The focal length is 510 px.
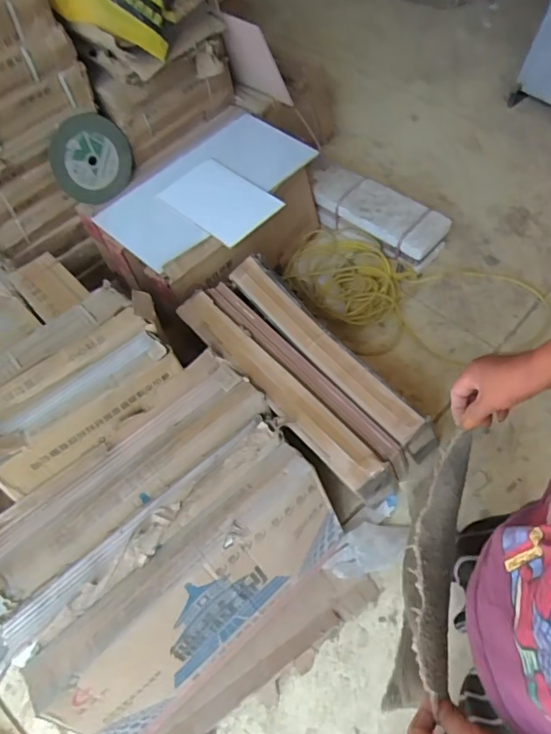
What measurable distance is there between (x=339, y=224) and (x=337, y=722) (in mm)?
1453

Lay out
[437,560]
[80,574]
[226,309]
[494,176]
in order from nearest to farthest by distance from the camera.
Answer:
[437,560] < [80,574] < [226,309] < [494,176]

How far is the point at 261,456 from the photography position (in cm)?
102.4

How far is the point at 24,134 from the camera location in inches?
52.82

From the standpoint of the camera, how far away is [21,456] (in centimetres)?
98.3

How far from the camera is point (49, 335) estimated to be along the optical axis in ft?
3.790

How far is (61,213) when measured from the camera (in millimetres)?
1527

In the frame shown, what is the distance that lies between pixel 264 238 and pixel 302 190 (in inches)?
8.59

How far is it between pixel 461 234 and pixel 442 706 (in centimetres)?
161.6

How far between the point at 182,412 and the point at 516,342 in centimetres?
100.3

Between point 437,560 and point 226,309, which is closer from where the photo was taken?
point 437,560

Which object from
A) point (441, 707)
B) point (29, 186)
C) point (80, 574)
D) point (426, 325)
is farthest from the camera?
point (426, 325)

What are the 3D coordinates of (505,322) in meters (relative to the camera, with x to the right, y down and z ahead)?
(0.684, -0.132, 1.534)

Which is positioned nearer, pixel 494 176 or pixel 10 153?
pixel 10 153

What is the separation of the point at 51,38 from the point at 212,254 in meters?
0.658

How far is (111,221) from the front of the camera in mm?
1530

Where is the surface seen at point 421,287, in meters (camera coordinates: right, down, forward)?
(0.458, -0.252, 1.619)

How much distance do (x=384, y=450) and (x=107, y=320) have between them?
65.3 cm

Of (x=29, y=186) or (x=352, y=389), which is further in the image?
(x=29, y=186)

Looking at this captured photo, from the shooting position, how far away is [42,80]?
131.0cm

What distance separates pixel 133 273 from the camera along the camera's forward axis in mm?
1419

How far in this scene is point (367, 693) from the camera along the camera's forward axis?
1074 millimetres

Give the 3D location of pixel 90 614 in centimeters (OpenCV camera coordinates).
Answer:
(-32.9, 44.0, 91.4)
